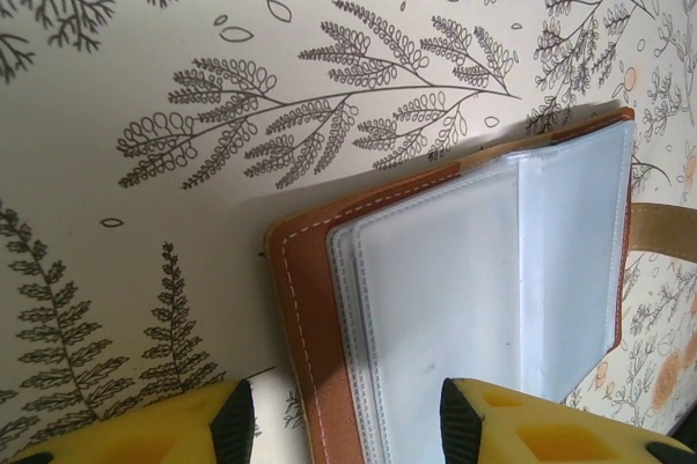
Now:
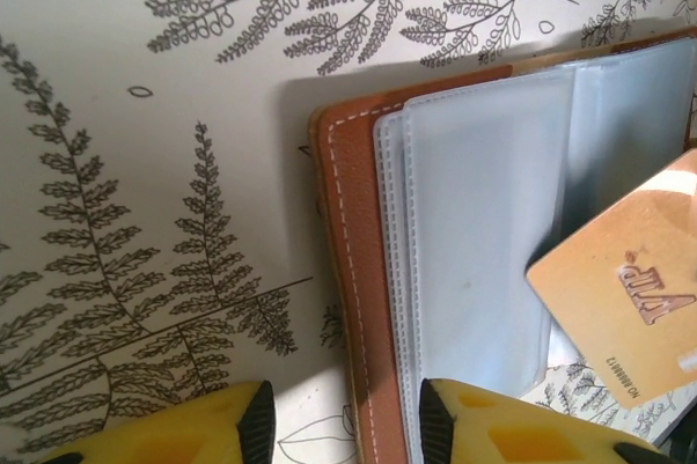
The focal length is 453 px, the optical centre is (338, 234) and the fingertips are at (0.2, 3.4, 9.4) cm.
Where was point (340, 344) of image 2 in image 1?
[302, 425]
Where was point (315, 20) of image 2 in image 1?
[273, 142]
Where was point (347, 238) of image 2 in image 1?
[303, 335]
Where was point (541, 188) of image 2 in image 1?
[498, 272]
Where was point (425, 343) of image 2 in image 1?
[391, 424]
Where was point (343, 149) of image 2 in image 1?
[298, 257]
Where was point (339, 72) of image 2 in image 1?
[297, 184]
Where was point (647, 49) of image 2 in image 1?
[584, 136]
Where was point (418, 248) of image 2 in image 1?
[377, 342]
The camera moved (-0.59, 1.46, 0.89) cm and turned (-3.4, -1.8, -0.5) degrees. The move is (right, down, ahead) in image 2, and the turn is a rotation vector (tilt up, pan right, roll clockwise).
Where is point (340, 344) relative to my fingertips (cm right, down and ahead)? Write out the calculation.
In image 1: (302, 425)
Lens distortion: small
Without the rotation = (302, 425) rotated by (3.4, 1.8, 0.5) degrees = (315, 393)
Parallax in y = 393 - 344 = 49 px
Pixels from centre = 393 - 234 = 159 px
Depth = (focal length * move down - pixels from centre * move ahead) / parallax = (453 * 1.46 - 159 * 0.89) / 49 = (661.38 - 141.51) / 49 = 519.87 / 49 = 10.6 cm
Right of the camera = (x - centre x) * depth / focal length = (340 - 338) * 10.6 / 453 = 0.0 cm
Down from the camera = (y - centre y) * depth / focal length = (344 - 234) * 10.6 / 453 = 2.6 cm
Offset = (right, down, depth) - fingertips = (0.0, 2.6, 10.6) - (0.2, 3.4, 9.4) = (-0.2, -0.8, 1.2) cm
Between the fingers? maybe
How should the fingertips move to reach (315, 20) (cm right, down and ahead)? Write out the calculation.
In image 1: (273, 142)
Lens distortion: small
Without the rotation = (273, 142) rotated by (3.4, 1.8, 0.5) degrees = (288, 114)
Parallax in y = 114 - 20 = 94 px
Pixels from centre = 114 - 234 = -120 px
Depth = (focal length * move down - pixels from centre * move ahead) / parallax = (453 * 1.46 - (-120) * 0.89) / 94 = (661.38 - (-106.8)) / 94 = 768.18 / 94 = 8.2 cm
Right of the camera = (x - centre x) * depth / focal length = (315 - 338) * 8.2 / 453 = -0.4 cm
Down from the camera = (y - centre y) * depth / focal length = (20 - 234) * 8.2 / 453 = -3.9 cm
Offset = (right, down, depth) - fingertips = (-0.4, -3.9, 8.2) - (0.2, 3.4, 9.4) = (-0.6, -7.3, -1.2) cm
Between the fingers? no
